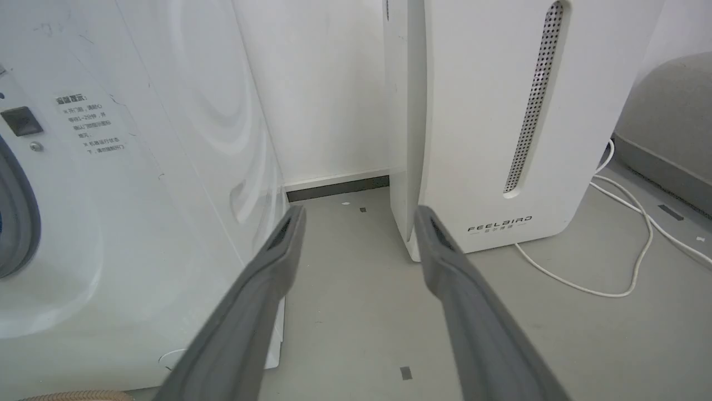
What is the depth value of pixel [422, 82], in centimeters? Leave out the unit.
41
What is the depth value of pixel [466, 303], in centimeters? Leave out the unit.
7
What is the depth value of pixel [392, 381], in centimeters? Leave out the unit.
46
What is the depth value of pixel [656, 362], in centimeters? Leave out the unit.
43
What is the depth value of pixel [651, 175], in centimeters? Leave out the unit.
74
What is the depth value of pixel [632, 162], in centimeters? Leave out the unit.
80
